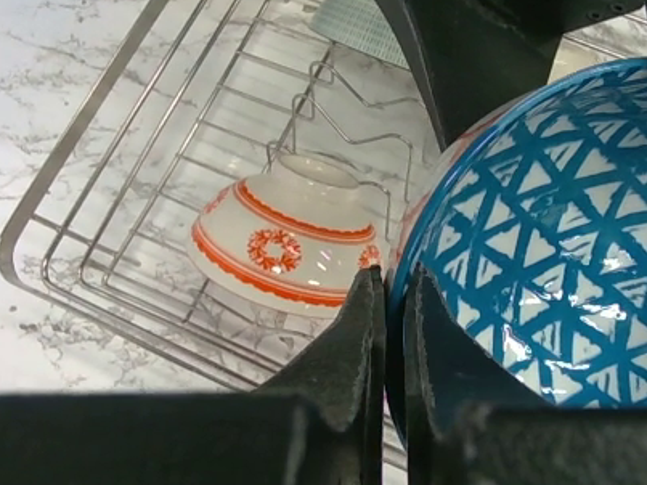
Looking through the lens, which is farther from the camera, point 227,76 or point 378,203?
point 227,76

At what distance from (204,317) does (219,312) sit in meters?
0.010

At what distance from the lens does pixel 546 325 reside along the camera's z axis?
0.178m

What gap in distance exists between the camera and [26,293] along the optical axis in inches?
18.31

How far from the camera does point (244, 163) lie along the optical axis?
18.44 inches

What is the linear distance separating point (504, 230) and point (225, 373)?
11.78 inches

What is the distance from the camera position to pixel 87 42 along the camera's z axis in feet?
1.677

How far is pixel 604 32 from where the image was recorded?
0.459 m

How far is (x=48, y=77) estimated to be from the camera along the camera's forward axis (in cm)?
50.7

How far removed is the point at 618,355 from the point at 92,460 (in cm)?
17.3

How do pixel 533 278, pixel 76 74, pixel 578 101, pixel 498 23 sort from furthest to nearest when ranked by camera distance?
pixel 76 74 > pixel 498 23 > pixel 533 278 > pixel 578 101

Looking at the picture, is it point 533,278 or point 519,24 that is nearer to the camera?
point 533,278

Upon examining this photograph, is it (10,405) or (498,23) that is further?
(498,23)

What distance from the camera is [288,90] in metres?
0.478

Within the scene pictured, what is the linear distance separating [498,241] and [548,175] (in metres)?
0.023

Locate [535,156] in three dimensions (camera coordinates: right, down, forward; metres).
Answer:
(0.056, -0.023, 0.161)

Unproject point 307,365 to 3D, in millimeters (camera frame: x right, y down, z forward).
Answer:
(-2, 17, 92)

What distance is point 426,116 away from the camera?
0.459 m

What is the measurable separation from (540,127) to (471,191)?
0.024 metres

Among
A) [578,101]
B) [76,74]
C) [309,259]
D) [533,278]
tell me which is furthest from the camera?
[76,74]

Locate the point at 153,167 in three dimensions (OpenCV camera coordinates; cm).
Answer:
(-12.3, -5.5, 47.7)

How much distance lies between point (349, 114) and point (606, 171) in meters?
0.316

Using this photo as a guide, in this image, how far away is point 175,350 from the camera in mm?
441
